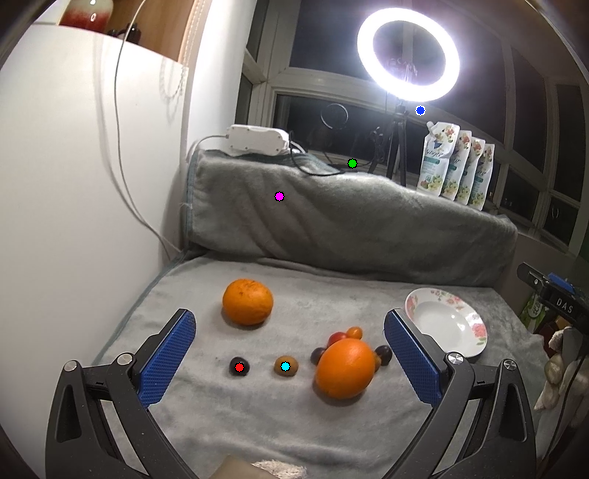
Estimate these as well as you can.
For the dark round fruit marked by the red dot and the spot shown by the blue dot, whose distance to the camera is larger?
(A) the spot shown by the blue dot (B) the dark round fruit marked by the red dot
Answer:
(A)
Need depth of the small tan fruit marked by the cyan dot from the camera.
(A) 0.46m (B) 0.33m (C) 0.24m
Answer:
(C)
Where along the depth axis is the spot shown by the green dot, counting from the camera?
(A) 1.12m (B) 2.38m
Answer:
(A)
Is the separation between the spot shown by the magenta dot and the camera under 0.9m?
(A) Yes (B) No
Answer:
(A)
